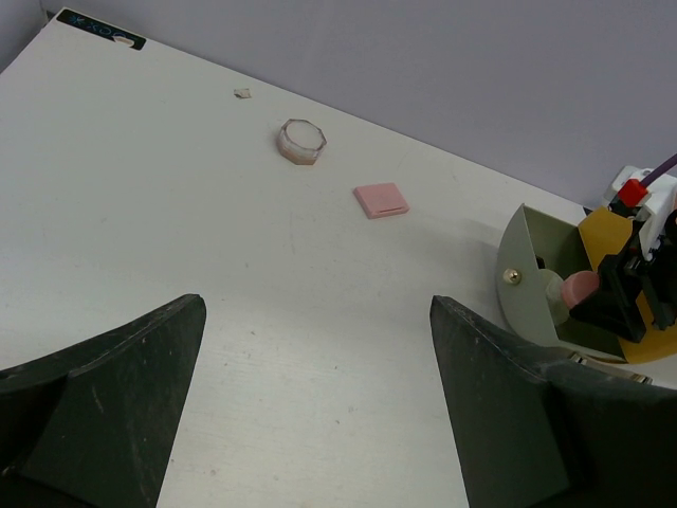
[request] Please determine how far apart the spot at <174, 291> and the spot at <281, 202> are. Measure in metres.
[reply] 0.187 m
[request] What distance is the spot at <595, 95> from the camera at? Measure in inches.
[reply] 26.0 in
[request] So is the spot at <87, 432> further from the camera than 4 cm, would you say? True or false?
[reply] true
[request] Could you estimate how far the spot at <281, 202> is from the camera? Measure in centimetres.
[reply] 53.8 cm
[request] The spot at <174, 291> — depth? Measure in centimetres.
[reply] 41.7 cm
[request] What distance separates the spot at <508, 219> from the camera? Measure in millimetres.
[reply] 720 mm
